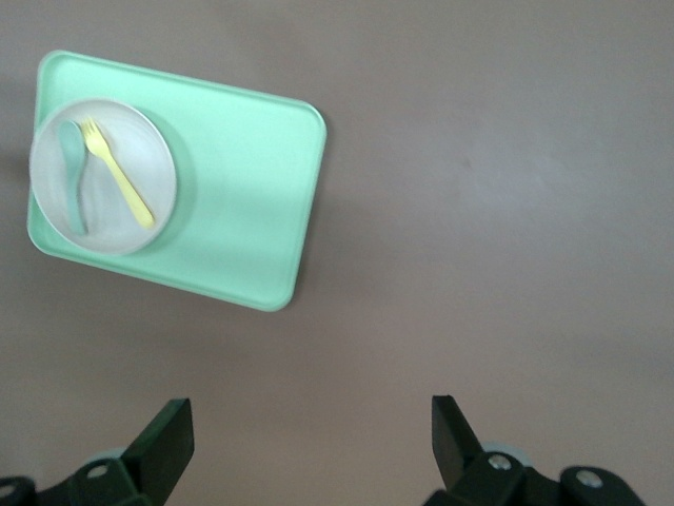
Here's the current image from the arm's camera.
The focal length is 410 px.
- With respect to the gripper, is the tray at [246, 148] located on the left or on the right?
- Left
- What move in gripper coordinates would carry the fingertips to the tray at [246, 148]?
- Left 4.0 in, up 6.0 in, forward 14.5 in
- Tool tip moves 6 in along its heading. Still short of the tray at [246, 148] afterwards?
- Yes
